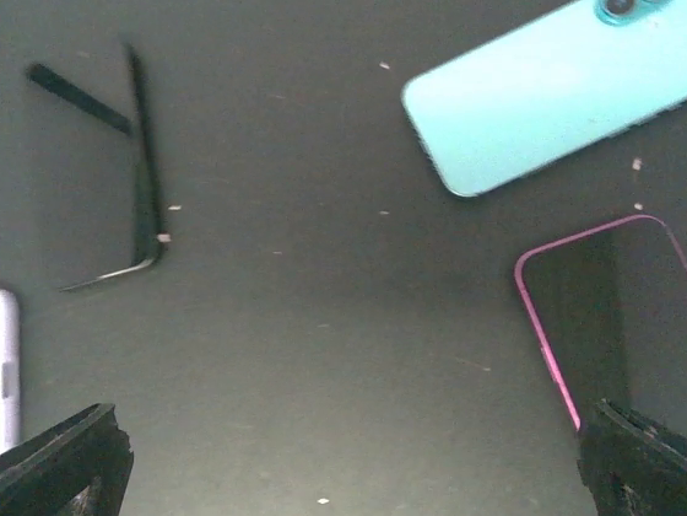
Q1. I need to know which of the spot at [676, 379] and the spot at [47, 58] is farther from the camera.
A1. spot at [47, 58]

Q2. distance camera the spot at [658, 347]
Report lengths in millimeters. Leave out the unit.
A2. 210

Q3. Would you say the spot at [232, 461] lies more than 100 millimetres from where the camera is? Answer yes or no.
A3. yes

